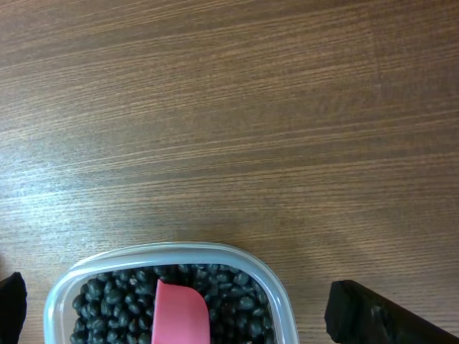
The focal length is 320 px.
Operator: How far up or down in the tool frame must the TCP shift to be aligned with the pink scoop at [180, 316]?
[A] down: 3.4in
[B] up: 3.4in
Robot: A
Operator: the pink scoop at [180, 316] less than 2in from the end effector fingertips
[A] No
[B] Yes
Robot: A
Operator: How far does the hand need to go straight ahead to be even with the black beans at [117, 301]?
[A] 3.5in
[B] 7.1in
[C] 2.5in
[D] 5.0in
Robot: A
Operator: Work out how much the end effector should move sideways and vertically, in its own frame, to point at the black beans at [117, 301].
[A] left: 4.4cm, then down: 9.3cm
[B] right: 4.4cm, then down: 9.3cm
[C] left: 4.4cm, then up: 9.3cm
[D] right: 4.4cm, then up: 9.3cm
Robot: A
